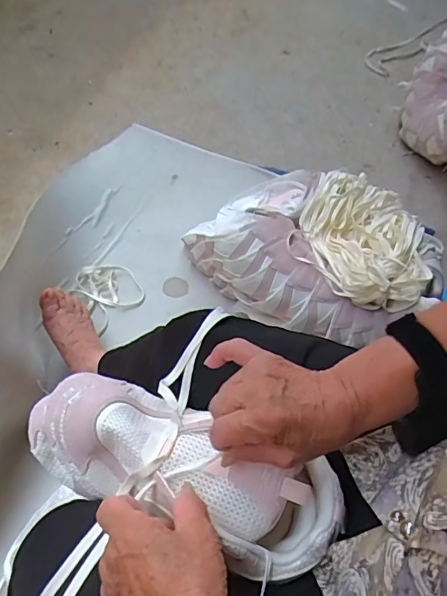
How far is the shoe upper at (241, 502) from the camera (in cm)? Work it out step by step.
Endpoints: (34, 405), (331, 540)
Actual size ≈ 27.8 cm
Size in the image = √((331 − 34)² + (540 − 405)²) = 326 px
Focal length ≈ 470 px
Distance from the camera = focal length × actual size ÷ size in the image = 470 × 27.8 ÷ 326 = 40.1 cm
